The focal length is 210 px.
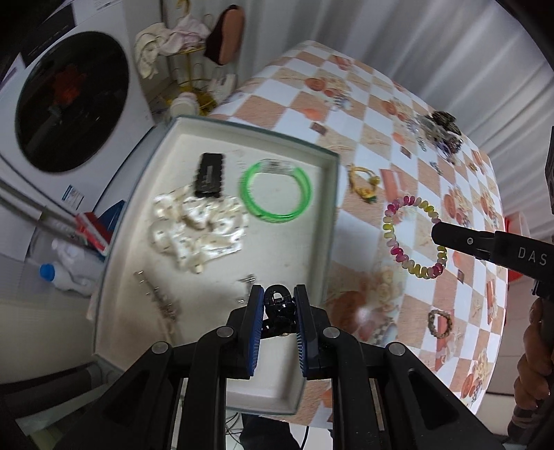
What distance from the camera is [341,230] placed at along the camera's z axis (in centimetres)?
25.1

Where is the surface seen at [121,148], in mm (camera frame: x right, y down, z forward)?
(-699, -389, 697)

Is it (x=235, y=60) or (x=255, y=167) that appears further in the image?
(x=235, y=60)

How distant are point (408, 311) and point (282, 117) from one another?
13.04 inches

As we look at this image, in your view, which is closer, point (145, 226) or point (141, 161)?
point (145, 226)

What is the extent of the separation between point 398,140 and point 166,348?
44.2cm

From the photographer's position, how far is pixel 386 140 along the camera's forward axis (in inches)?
12.72

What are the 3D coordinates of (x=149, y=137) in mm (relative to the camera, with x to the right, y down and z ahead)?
(-657, -497, 848)

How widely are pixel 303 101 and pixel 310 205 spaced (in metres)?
0.201

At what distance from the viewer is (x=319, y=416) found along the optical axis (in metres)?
0.179

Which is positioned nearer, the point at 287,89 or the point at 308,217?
the point at 308,217

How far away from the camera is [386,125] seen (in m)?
0.340

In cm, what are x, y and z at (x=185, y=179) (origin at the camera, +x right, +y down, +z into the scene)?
(-11.0, -6.6, 22.6)

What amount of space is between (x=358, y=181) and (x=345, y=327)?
0.193 meters

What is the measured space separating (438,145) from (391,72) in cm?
43.3

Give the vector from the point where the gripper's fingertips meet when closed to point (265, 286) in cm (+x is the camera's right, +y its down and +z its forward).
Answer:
(-1.3, 1.6, 8.0)

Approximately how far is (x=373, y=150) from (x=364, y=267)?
19.4 cm

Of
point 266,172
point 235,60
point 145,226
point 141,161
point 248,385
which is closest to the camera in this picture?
point 248,385

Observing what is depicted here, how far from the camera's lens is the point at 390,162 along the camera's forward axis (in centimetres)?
30.6

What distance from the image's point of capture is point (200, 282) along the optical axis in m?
0.199

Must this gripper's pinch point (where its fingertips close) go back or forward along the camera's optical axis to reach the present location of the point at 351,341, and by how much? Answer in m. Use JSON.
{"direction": "back", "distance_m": 0.064}

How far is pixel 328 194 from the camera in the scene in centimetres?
24.1

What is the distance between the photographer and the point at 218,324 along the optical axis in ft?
0.626

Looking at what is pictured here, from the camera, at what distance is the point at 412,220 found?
0.280m

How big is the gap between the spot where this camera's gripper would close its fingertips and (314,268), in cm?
10.0

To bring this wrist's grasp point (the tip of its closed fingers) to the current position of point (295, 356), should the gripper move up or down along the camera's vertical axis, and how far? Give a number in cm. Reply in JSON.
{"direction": "down", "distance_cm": 9.0}

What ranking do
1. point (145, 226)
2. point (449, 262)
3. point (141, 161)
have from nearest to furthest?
point (145, 226) → point (449, 262) → point (141, 161)
